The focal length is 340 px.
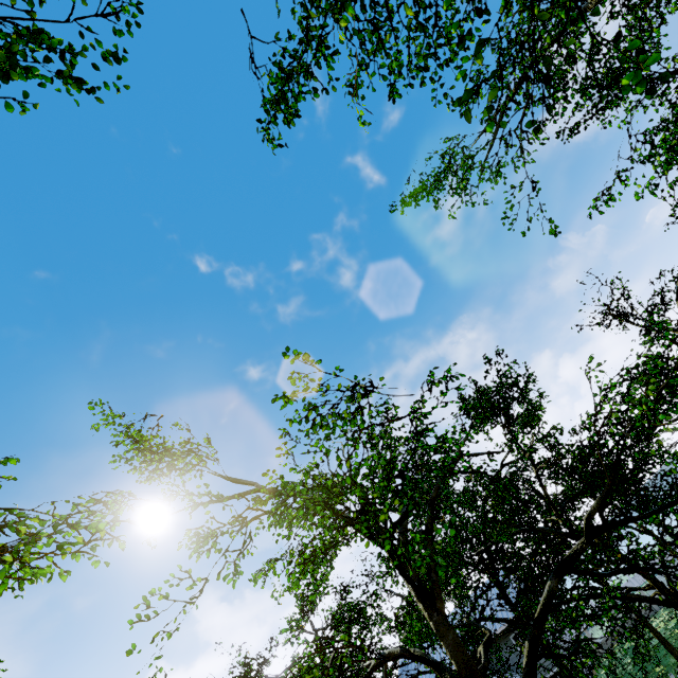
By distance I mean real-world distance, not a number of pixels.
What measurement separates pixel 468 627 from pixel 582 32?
33.8 metres

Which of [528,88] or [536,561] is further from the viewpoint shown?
[528,88]

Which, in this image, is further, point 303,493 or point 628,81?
point 303,493

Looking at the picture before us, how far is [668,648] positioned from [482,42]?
1311 inches

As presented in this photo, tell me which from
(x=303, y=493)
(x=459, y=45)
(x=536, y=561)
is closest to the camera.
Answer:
(x=459, y=45)

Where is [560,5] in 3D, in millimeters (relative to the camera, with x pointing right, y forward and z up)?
(8695, 13281, 13053)

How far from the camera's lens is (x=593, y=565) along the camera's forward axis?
987cm

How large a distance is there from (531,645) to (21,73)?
646 inches

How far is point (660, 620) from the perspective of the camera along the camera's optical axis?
29.5 meters

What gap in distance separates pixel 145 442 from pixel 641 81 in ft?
35.1

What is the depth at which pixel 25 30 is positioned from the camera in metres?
7.87

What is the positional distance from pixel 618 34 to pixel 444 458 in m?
6.98

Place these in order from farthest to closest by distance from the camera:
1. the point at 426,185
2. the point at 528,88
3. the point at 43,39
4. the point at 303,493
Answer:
the point at 426,185 → the point at 528,88 → the point at 43,39 → the point at 303,493

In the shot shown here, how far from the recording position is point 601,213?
1722cm

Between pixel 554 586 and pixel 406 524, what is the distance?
404 centimetres

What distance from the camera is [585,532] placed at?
20.8 ft

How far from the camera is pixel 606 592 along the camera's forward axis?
8.16 m

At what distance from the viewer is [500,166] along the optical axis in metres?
19.8

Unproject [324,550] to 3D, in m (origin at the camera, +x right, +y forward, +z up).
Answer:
(-0.48, 11.44, -7.13)

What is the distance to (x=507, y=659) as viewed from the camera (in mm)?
9898

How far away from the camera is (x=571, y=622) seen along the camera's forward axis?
8.04 meters

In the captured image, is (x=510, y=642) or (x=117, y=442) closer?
(x=117, y=442)

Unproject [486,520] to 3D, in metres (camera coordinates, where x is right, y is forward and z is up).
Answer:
(5.38, 12.34, -6.61)
